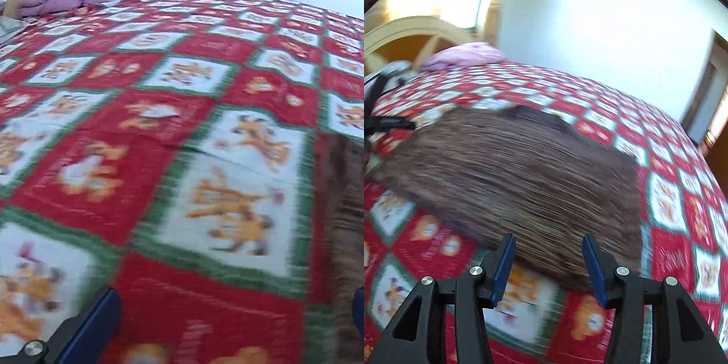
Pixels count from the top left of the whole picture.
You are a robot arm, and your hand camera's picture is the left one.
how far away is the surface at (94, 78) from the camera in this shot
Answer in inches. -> 11.6 in.
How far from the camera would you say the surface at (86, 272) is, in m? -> 0.126 m.
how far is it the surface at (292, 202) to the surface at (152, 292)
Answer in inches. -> 4.0 in.
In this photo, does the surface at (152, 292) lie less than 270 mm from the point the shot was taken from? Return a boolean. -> True
